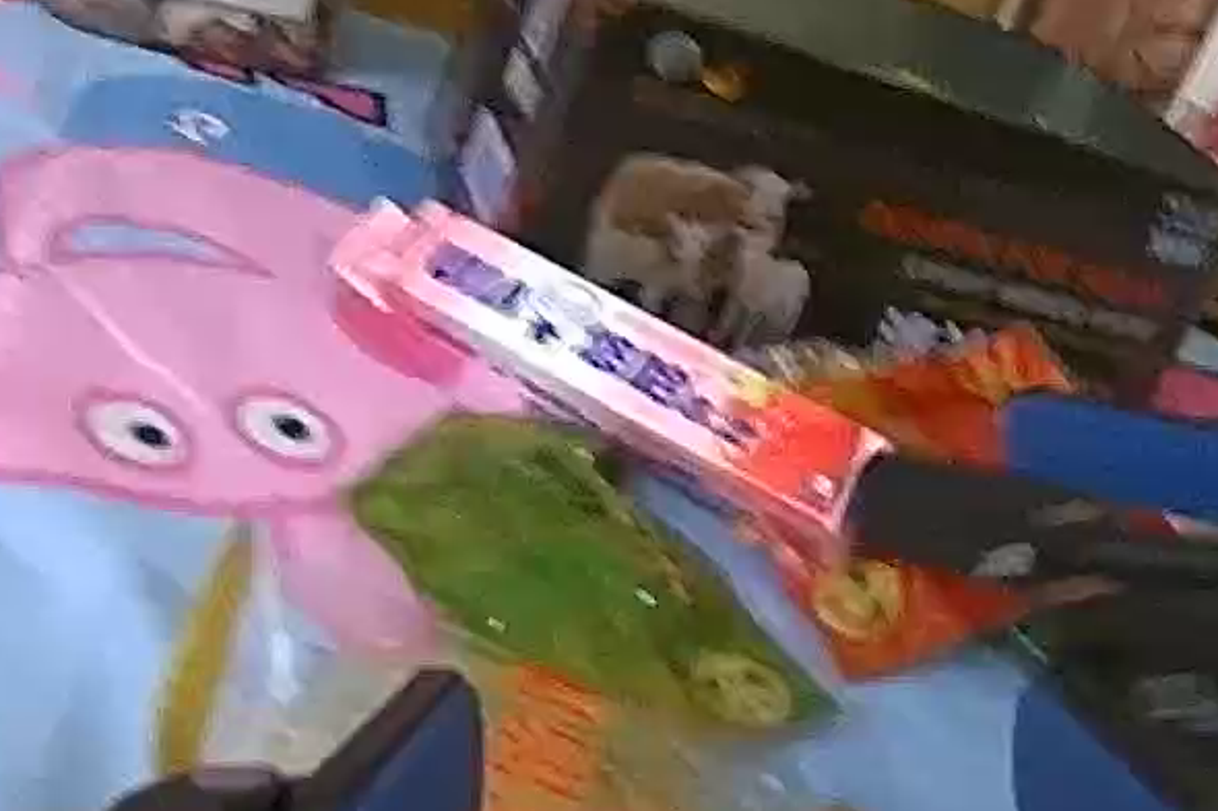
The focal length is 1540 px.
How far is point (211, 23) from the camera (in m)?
0.42
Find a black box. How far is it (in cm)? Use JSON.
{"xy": [760, 141], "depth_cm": 35.7}
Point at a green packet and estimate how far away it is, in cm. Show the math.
Pixel: (508, 523)
Edge pixels: (417, 438), (710, 721)
Size in pixels = √((710 - 417)² + (721 - 438)²) = 407 px
Actual size ≈ 7.6 cm
Depth = focal length × actual size / size in pixels = 1540 × 7.6 / 407 = 28.8 cm
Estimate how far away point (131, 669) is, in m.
0.21
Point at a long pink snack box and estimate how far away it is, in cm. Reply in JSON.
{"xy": [579, 345], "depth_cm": 31.0}
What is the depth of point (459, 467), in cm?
28.1
